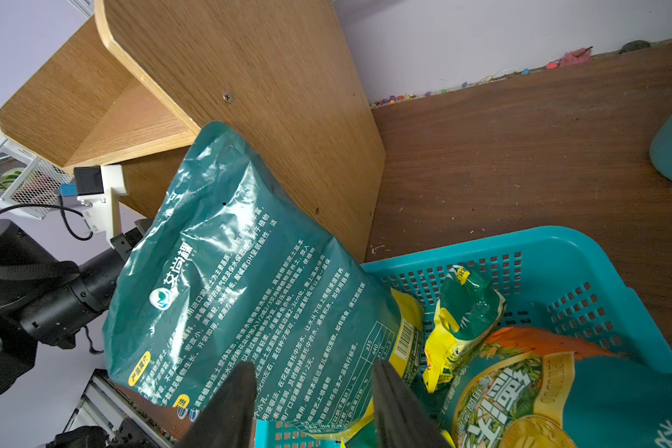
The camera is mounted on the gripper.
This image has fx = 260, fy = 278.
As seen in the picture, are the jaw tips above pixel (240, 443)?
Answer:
yes
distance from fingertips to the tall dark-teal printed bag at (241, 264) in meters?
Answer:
0.117 m
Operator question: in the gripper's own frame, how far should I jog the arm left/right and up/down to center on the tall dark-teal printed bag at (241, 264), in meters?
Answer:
0.052 m to the left, 0.022 m down
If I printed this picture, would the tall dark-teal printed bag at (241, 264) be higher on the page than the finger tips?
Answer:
yes
